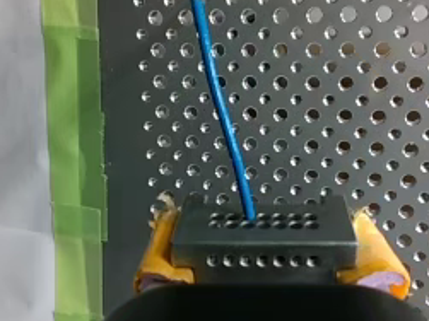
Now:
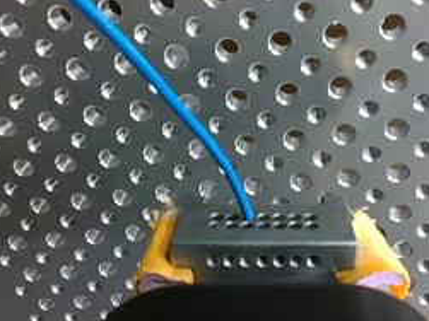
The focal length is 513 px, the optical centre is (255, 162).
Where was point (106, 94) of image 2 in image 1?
[262, 161]
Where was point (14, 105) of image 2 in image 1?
[203, 158]
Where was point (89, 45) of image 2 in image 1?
[261, 131]
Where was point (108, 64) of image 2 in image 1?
[270, 143]
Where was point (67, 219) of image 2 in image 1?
hidden
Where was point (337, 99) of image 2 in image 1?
[405, 188]
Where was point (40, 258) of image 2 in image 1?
hidden
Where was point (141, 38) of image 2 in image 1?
[293, 132]
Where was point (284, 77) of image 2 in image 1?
[375, 169]
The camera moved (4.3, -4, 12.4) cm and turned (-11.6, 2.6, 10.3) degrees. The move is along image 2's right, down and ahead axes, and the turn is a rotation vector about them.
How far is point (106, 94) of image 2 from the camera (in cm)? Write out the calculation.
Match in image 1: (262, 161)
Lens distortion: small
Corrected for the turn = (262, 161) rotated by (11.6, -2.6, -10.3) degrees = (229, 57)
Shift in x = 229 − 106 = 123 px
Pixels from centre = 229 − 255 = -26 px
Depth = (focal length × move right − pixels from centre × move ahead) ÷ shift = (513 × 4.3 − (-26) × 12.4) ÷ 123 = (2205.9 − (-322.4)) ÷ 123 = 2528.3 ÷ 123 = 20.6 cm
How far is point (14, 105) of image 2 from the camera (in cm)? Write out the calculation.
Match in image 1: (203, 158)
Lens distortion: small
Corrected for the turn = (203, 158) rotated by (11.6, -2.6, -10.3) degrees = (169, 65)
Shift in x = 169 − 14 = 155 px
Pixels from centre = 169 − 255 = -86 px
Depth = (focal length × move right − pixels from centre × move ahead) ÷ shift = (513 × 4.3 − (-86) × 12.4) ÷ 155 = (2205.9 − (-1066.4)) ÷ 155 = 3272.3 ÷ 155 = 21.1 cm
